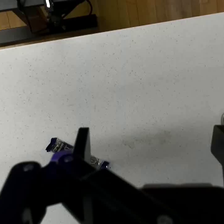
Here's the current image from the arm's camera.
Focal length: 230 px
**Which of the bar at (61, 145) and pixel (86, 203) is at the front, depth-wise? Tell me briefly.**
Pretty sure it's pixel (86, 203).

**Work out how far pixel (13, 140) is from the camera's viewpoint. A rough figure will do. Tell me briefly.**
Around 56 cm.

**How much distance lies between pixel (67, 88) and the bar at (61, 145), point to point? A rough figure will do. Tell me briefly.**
14 cm or so.

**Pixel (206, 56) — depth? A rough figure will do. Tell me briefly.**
Around 60 cm.

